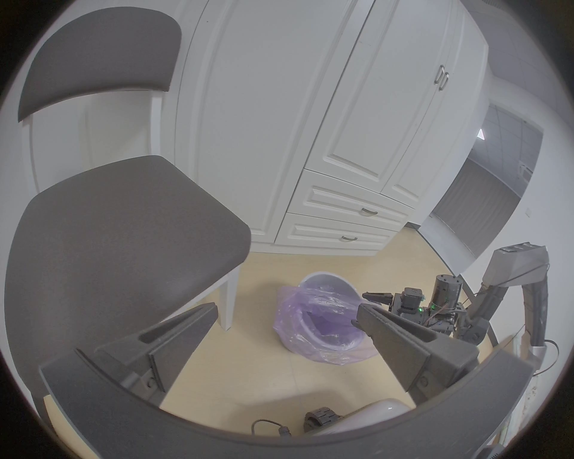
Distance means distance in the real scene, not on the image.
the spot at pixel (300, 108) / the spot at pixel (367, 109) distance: 22.3 cm
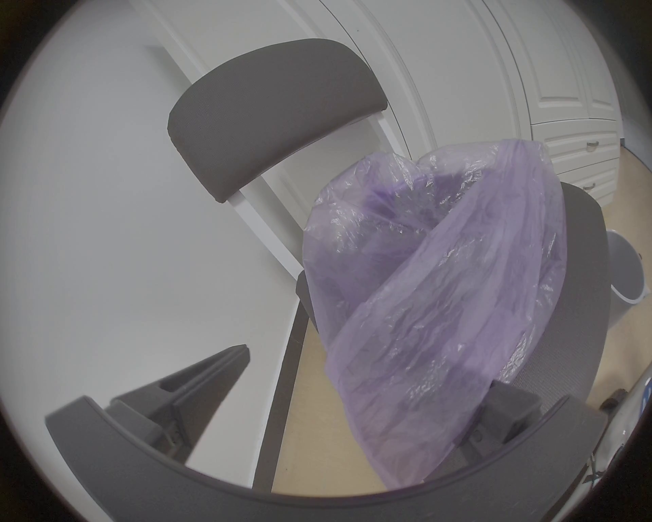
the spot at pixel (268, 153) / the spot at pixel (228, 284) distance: 44.8 cm
